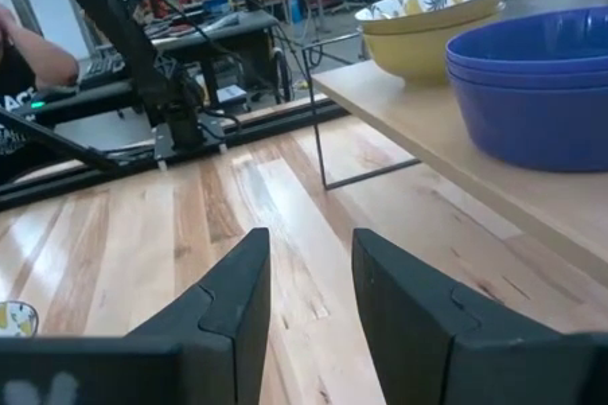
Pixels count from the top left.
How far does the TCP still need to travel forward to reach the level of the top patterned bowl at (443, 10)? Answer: To be level with the top patterned bowl at (443, 10), the gripper must still advance 9.4 inches.
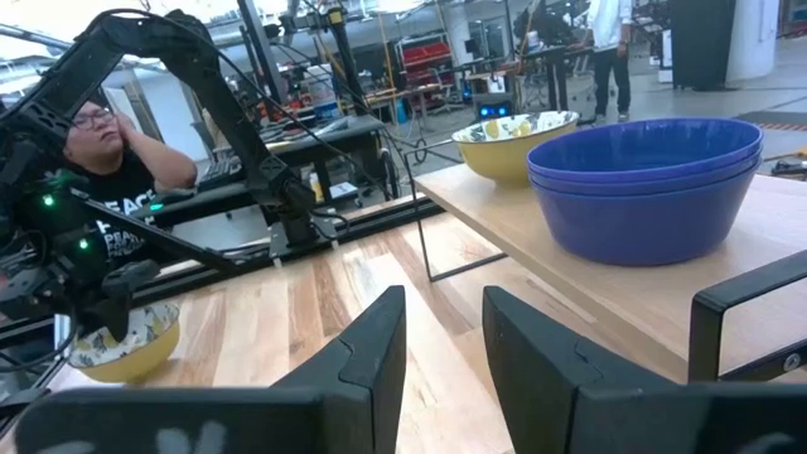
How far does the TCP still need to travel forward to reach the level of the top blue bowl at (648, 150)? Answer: To be level with the top blue bowl at (648, 150), the gripper must still advance 7.2 inches.
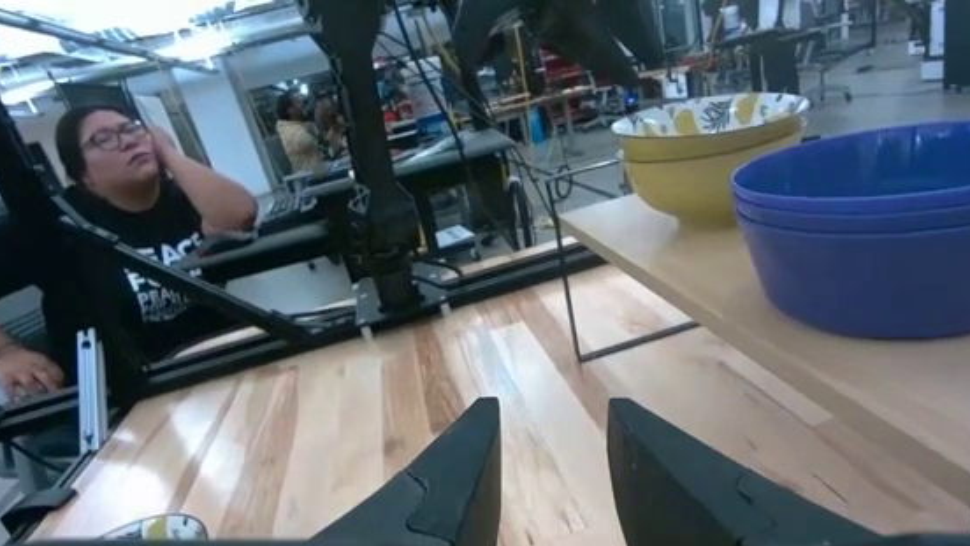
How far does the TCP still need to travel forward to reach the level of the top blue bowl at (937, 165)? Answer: To be level with the top blue bowl at (937, 165), the gripper must still advance 6.6 inches.
